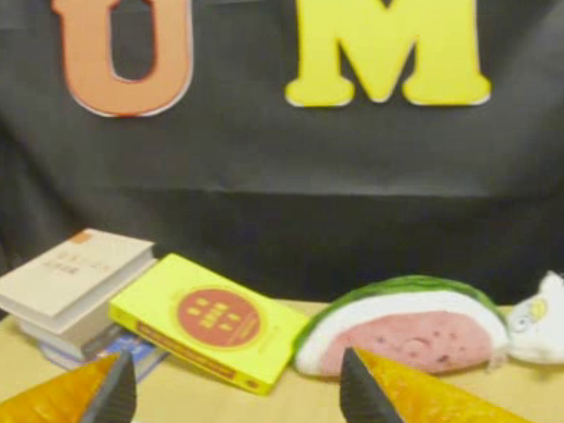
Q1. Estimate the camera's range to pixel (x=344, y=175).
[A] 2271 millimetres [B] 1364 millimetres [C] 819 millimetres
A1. C

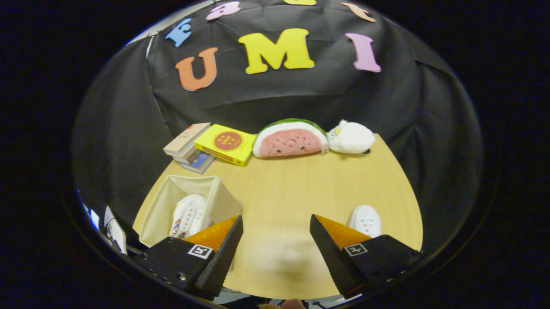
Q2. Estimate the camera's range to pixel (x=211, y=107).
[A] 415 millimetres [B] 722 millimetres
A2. B

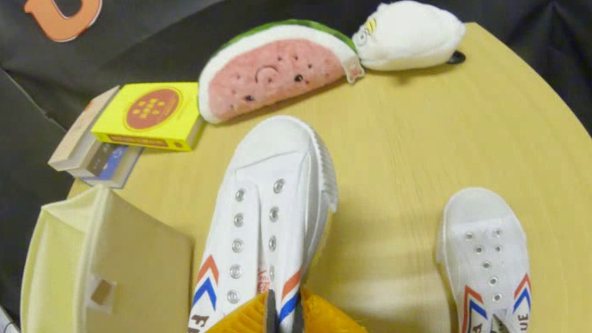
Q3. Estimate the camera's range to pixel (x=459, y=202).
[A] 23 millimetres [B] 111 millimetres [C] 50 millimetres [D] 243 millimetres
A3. D

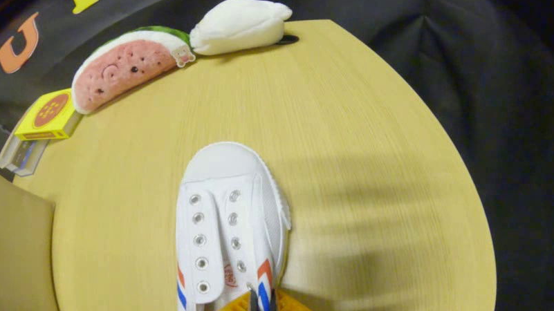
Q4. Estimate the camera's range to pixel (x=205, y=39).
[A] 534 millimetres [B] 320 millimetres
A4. B

